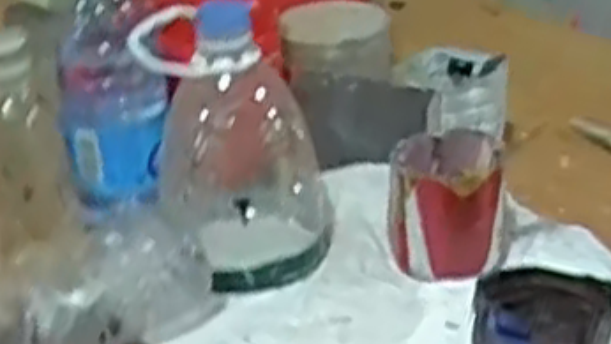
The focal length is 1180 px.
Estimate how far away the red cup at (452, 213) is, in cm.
71.0
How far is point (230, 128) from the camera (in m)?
0.657
